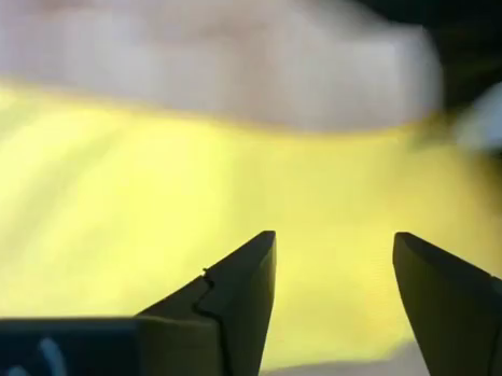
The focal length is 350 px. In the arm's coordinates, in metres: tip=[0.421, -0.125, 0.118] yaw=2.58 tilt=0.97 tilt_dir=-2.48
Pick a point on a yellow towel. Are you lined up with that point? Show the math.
Yellow towel: pixel (113, 194)
Where the gripper would land if it went straight down: (237, 308)
Gap right in the picture ≈ -0.074 m
Gap up in the picture ≈ 0.050 m
Picture right, in the arm's axes = (cos(yaw), sin(yaw)) = (cos(2.58), sin(2.58)) = (-0.846, 0.533)
Picture up, in the arm's axes = (-sin(yaw), cos(yaw)) = (-0.533, -0.846)
Move = gap right · picture right + gap up · picture up = -0.074 · (-0.846, 0.533) + 0.050 · (-0.533, -0.846) = (0.036, -0.082) m
Goal = tip + move = (0.421, -0.125) + (0.036, -0.082) = (0.457, -0.207) m
Length of the move = √(0.036² + (-0.082)²) = 0.090 m
Lined up (within 0.02 m)? 0.090 ≥ 0.02, so no
